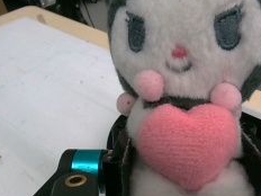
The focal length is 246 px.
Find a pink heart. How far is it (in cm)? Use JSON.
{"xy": [190, 144], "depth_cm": 7.2}
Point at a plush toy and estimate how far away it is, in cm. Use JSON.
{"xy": [188, 96], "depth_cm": 7.9}
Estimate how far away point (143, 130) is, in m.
0.077
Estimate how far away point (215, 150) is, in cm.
7.3
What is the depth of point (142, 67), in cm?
7.9
